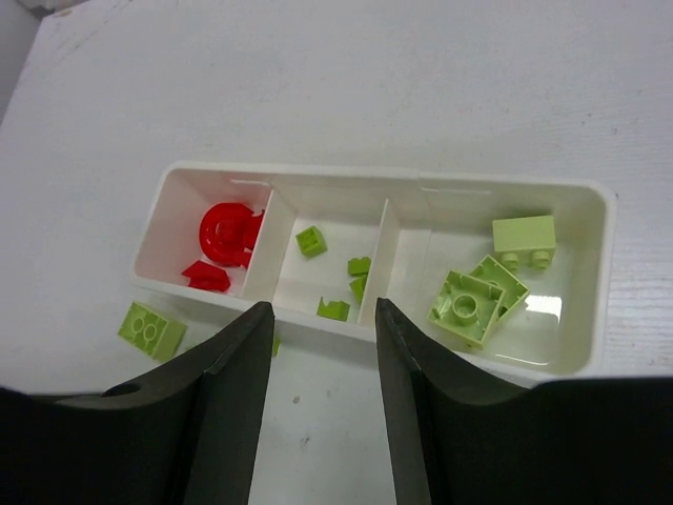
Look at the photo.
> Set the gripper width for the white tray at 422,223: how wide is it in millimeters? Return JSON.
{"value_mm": 100}
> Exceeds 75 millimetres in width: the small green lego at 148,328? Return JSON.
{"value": false}
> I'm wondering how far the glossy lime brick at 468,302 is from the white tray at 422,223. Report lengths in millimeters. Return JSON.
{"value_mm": 78}
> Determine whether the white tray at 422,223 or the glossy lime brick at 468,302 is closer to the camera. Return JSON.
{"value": "glossy lime brick"}
